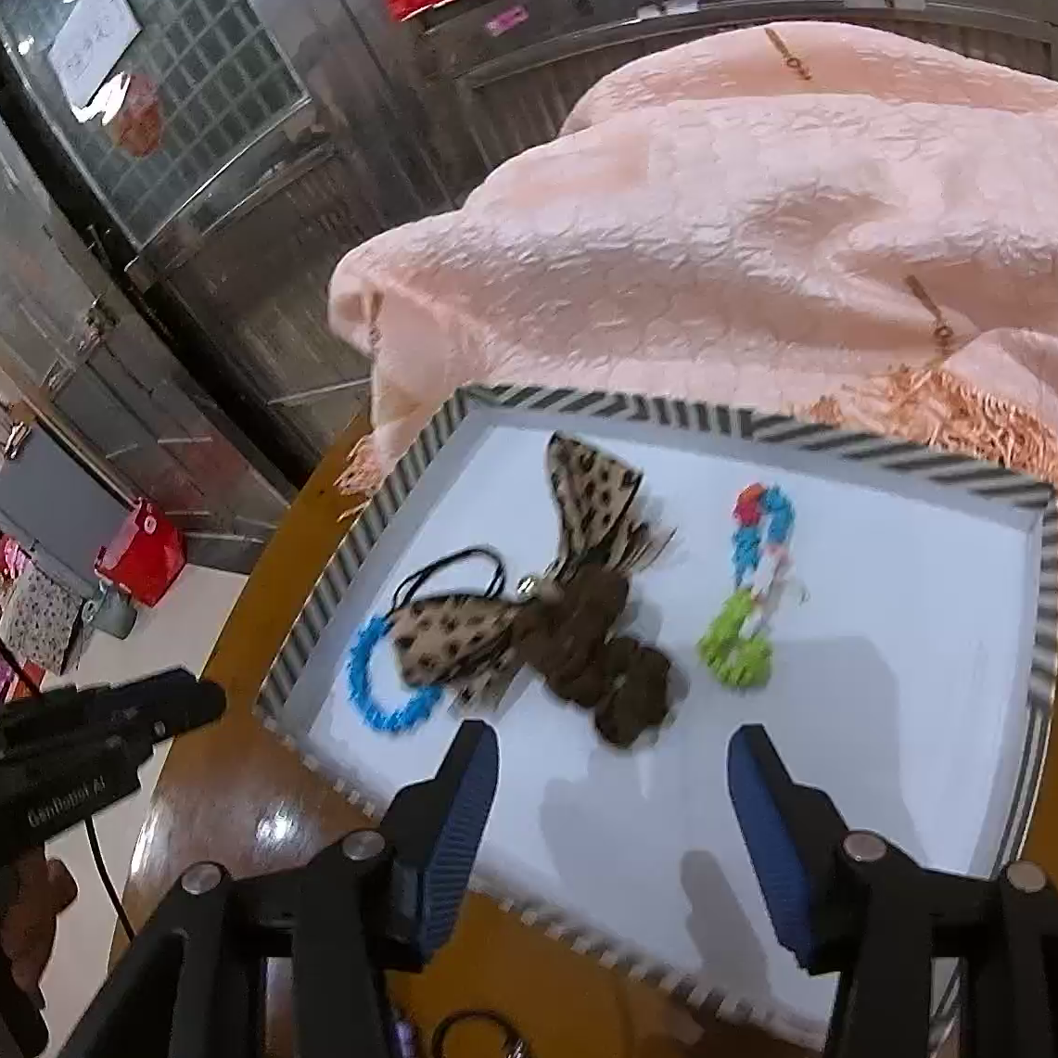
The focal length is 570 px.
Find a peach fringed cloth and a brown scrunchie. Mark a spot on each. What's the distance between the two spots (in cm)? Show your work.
Peach fringed cloth: at (825, 221), depth ≈ 25.4 cm
Brown scrunchie: at (619, 677), depth ≈ 22.1 cm
Difference across the image ≈ 27.0 cm
Depth difference = 25.4 − 22.1 = 3.3 cm
Total distance = √(difference across the image² + depth difference²) = √(27.0² + 3.3²) = 27.2 cm
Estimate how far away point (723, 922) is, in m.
0.18
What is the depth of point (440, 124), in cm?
47.4
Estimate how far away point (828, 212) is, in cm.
24.9
